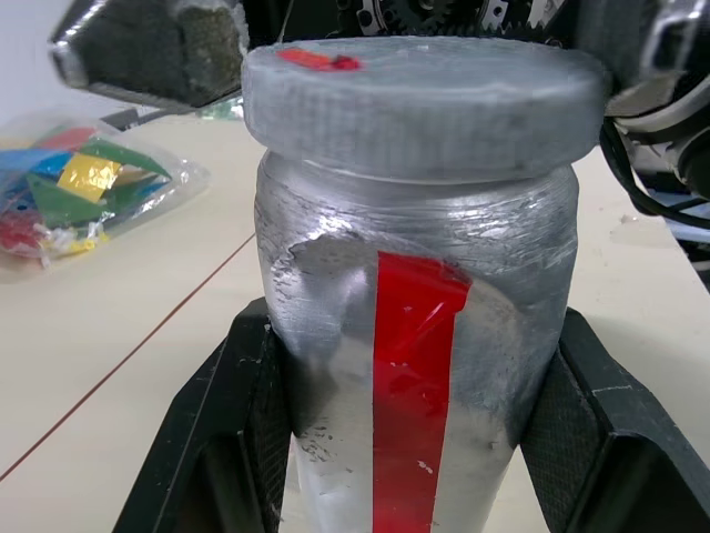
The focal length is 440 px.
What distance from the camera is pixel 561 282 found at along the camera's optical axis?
0.063m

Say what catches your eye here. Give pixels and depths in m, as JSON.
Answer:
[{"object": "silvery jar", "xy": [422, 333], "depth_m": 0.059}]

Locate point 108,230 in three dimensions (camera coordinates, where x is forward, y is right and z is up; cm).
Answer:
(36.0, -20.2, 3.0)

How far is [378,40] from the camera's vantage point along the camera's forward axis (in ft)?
0.218

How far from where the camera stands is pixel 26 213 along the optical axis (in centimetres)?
32.7

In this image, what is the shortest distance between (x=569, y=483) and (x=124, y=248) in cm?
39.6

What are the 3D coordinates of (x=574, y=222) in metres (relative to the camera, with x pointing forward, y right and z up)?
(0.062, 0.031, 0.006)

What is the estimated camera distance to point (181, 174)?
0.436 m

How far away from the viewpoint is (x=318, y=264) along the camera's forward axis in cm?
6.1

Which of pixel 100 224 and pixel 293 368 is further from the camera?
pixel 100 224

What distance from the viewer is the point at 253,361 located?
0.222 feet

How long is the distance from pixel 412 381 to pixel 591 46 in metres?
0.056

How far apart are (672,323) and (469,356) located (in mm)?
292

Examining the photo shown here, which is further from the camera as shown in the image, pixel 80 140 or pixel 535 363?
pixel 80 140

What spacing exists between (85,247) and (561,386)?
14.78 inches

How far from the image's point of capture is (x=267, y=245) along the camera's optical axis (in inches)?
2.55

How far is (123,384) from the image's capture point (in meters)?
0.247

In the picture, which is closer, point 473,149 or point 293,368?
point 473,149
